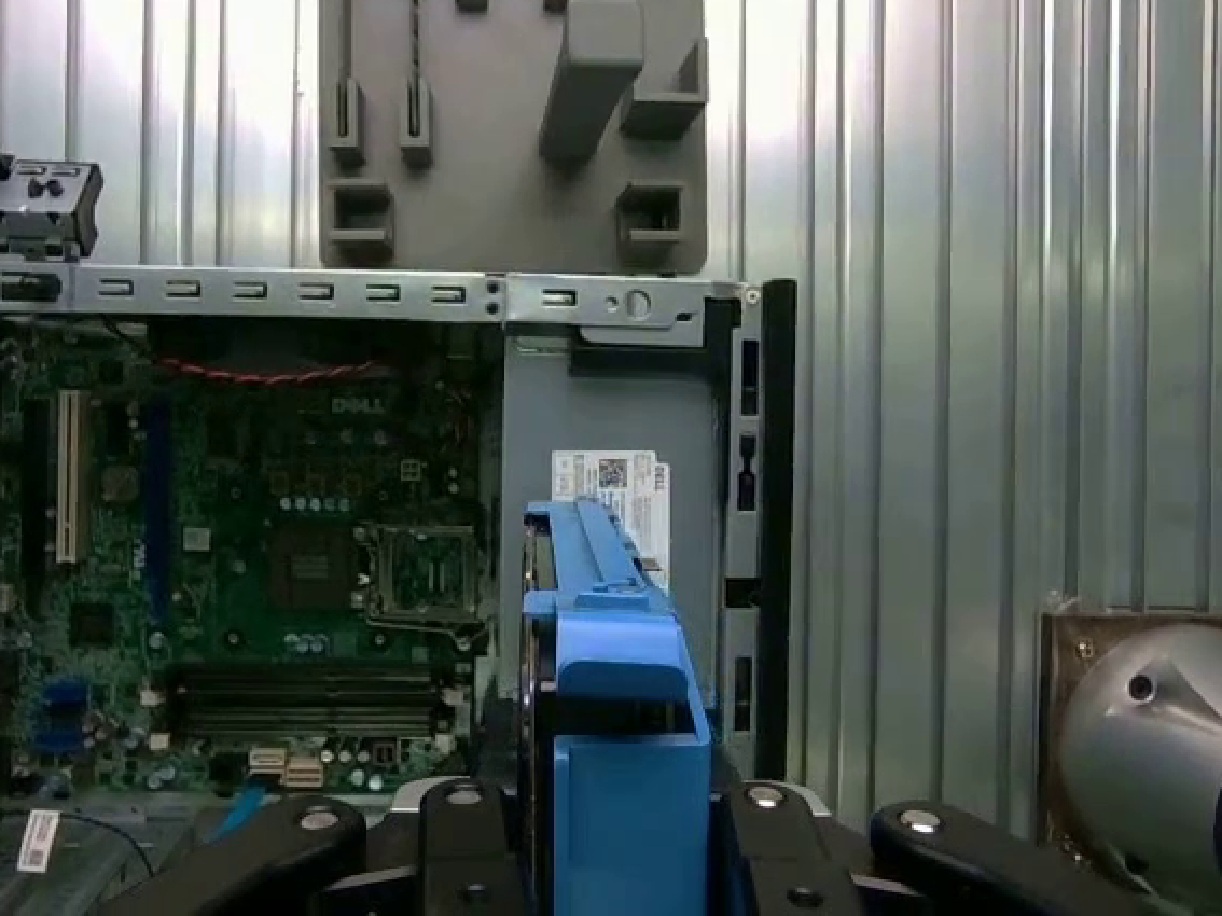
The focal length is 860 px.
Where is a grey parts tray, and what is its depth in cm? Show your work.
Location: (531, 139)
Endpoints: (322, 77), (705, 77)
Size in the image = 705 − 322 = 383 px
Actual size ≈ 19.7 cm
Distance from the camera = focal length × actual size ÷ size in the image = 860 × 19.7 ÷ 383 = 44.2 cm
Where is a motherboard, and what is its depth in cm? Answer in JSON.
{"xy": [244, 576], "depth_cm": 43.4}
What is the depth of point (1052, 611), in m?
0.476
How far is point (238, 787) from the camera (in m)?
0.432
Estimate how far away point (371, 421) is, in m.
0.438
